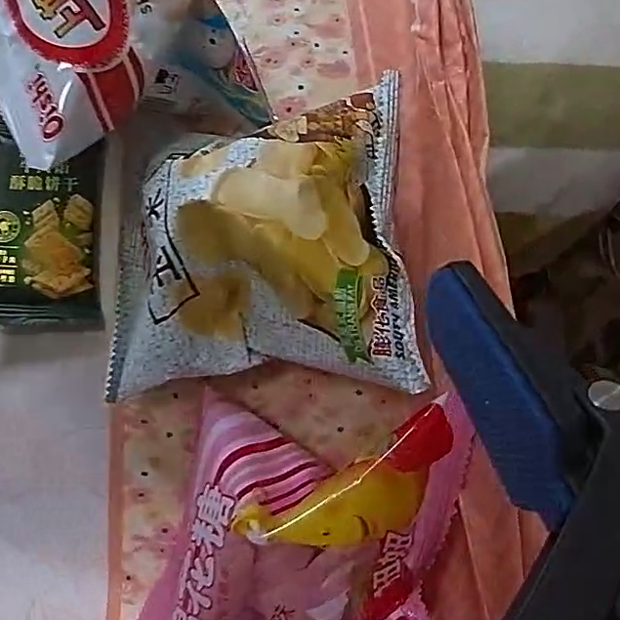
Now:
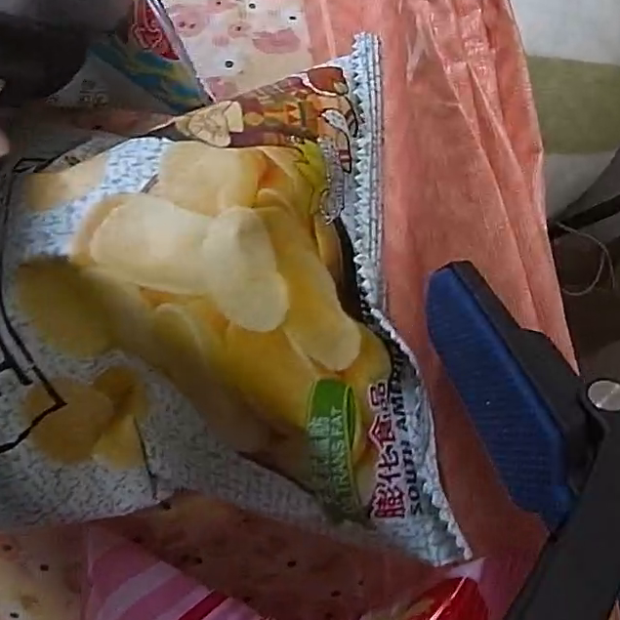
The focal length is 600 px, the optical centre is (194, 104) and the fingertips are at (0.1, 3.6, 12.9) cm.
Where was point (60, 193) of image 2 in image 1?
[201, 168]
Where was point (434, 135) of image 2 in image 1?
[426, 126]
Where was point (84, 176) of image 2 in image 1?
[214, 159]
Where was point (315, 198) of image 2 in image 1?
[348, 172]
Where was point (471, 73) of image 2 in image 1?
[447, 89]
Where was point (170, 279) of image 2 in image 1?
[262, 212]
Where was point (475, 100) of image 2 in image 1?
[449, 106]
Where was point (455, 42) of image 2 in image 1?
[438, 68]
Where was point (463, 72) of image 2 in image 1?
[441, 88]
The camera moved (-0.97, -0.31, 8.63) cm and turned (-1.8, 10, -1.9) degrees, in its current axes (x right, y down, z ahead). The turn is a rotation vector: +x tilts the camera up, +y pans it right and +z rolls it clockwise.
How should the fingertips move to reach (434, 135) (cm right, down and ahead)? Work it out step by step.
In image 1: (426, 126)
Lens distortion: significant, but it mostly cancels in the depth
With the camera's turn undone = (426, 126) rotated by (1.8, -10, 1.9) degrees = (312, 112)
Parallax in x = 312 − 434 = -122 px
Pixels from centre = 312 − 194 = 118 px
Depth = (focal length × move right − pixels from centre × move ahead) ÷ parallax = (600 × (-0.97) − 118 × 8.63) ÷ (-122) = (-582 − 1018.34) ÷ (-122) = -1600.34 ÷ (-122) = 13.1 cm
Right of the camera ≈ 5.6 cm
Down from the camera ≈ 0.7 cm
From the fingertips = (right, down, depth) − fingertips = (5.6, 0.7, 13.1) − (0.1, 3.6, 12.9) = (5.5, -2.9, 0.2) cm
Between the fingers? no
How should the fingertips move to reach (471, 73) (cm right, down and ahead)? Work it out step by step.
In image 1: (447, 89)
Lens distortion: significant, but it mostly cancels in the depth
With the camera's turn undone = (447, 89) rotated by (1.8, -10, 1.9) degrees = (332, 78)
Parallax in x = 332 − 471 = -139 px
Pixels from centre = 332 − 194 = 138 px
Depth = (focal length × move right − pixels from centre × move ahead) ÷ parallax = (600 × (-0.97) − 138 × 8.63) ÷ (-139) = (-582 − 1190.94) ÷ (-139) = -1772.94 ÷ (-139) = 12.8 cm
Right of the camera ≈ 6.3 cm
Down from the camera ≈ -0.7 cm
From the fingertips = (right, down, depth) − fingertips = (6.3, -0.7, 12.8) − (0.1, 3.6, 12.9) = (6.2, -4.3, -0.1) cm
Between the fingers? no
